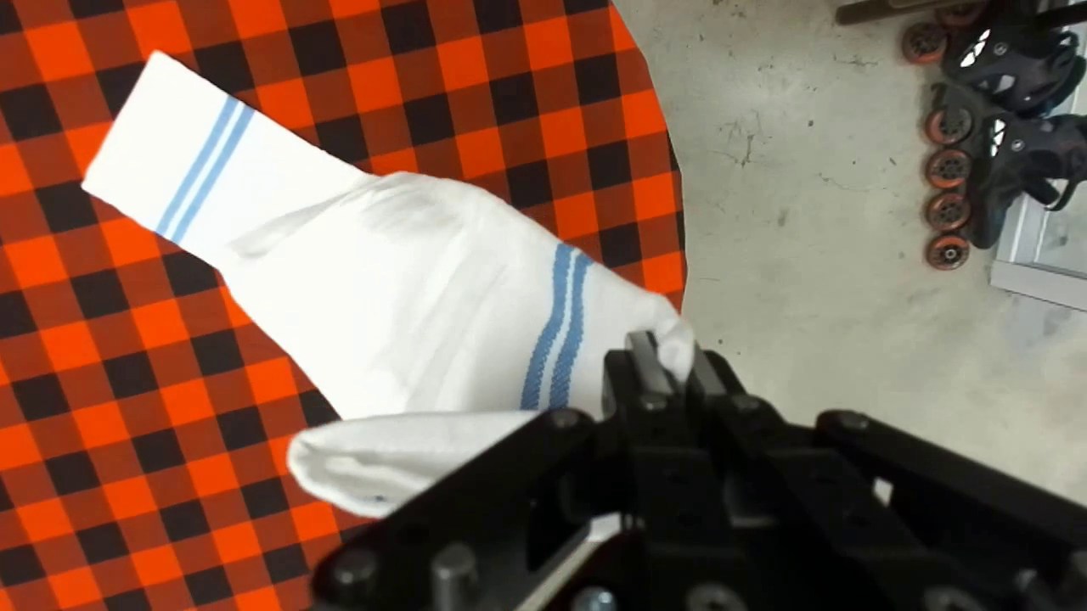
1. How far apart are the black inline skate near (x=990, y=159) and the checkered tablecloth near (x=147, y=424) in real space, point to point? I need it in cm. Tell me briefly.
About 167.9 centimeters, straight-line.
